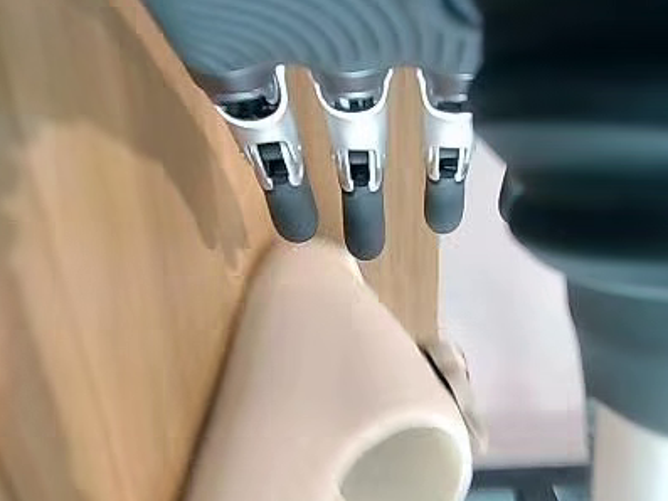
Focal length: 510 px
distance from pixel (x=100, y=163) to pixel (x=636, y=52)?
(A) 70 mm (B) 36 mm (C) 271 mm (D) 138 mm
A

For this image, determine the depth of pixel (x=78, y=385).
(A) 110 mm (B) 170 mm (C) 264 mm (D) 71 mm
D

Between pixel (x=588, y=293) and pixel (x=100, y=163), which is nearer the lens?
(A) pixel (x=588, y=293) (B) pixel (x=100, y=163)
A

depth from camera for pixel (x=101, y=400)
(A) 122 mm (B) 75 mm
B

